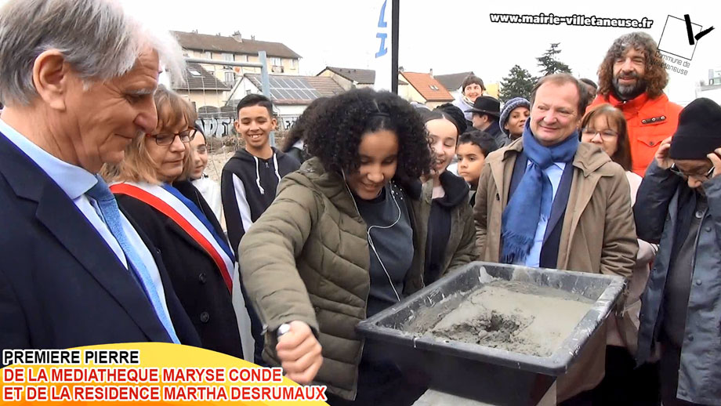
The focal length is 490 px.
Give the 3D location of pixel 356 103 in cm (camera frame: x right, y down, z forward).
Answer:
(-2, -36, 179)

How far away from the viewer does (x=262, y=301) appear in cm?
126

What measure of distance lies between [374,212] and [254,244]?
54 cm

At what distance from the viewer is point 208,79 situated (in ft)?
24.9

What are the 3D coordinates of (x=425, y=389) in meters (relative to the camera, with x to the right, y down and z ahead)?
(0.21, 0.61, 1.61)

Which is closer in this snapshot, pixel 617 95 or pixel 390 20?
pixel 617 95

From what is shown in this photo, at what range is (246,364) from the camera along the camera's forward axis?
2.64ft

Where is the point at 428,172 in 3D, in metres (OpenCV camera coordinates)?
(0.27, -0.12, 1.96)

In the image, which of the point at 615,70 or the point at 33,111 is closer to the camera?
the point at 33,111

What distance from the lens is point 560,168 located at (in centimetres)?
233

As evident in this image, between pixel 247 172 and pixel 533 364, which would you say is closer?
pixel 533 364

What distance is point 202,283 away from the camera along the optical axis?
1823mm

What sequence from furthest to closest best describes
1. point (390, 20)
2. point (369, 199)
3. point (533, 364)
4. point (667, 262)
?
point (390, 20) → point (667, 262) → point (369, 199) → point (533, 364)

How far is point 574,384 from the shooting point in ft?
6.57

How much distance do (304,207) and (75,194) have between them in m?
0.70

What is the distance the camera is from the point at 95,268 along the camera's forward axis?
914 millimetres

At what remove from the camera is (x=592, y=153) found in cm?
232

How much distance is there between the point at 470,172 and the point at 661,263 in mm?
1320

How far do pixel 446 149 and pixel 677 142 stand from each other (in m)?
1.04

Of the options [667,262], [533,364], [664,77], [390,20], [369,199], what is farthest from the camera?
[390,20]

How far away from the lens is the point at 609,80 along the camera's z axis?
11.5 feet

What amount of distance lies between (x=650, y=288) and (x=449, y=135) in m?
1.21

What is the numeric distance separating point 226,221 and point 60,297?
106 inches
